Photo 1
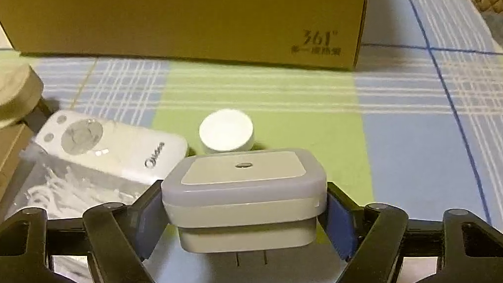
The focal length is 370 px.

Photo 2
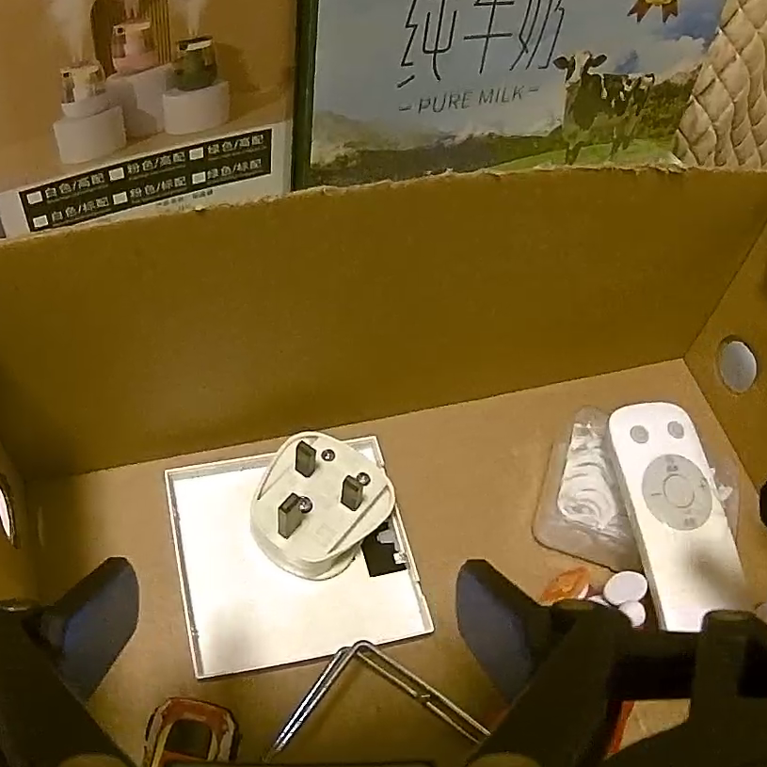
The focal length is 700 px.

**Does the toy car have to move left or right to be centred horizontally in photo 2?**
right

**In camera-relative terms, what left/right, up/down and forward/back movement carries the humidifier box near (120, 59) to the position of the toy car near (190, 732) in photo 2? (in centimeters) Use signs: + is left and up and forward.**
[-2.9, -23.1, -1.8]

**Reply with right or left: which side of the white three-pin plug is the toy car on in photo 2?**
left

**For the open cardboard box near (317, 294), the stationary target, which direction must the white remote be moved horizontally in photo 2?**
left

